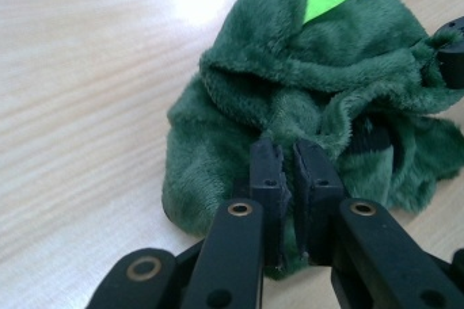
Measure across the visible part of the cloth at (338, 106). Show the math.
Real size ≈ 13.2 cm
Edges: (170, 110), (451, 104)
Size in pixels = sqrt((451 - 170)^2 + (110 - 104)^2) = 281 px
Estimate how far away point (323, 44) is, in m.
0.13
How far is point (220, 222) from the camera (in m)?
0.07
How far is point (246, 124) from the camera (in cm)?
11.7
